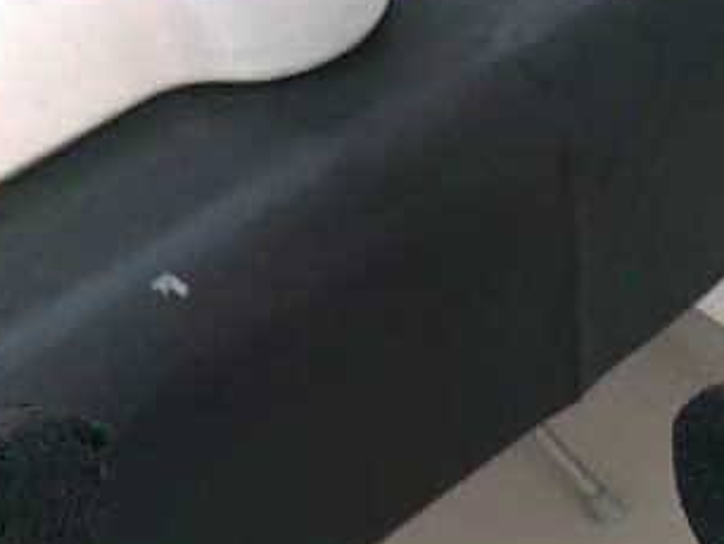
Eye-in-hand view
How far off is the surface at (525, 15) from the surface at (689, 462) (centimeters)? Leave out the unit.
15.6

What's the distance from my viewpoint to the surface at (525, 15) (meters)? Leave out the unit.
0.235

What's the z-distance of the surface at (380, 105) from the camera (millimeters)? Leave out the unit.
220

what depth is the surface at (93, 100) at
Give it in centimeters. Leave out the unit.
22.4

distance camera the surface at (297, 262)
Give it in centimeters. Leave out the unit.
20.2

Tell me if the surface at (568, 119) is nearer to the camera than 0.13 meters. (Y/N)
N

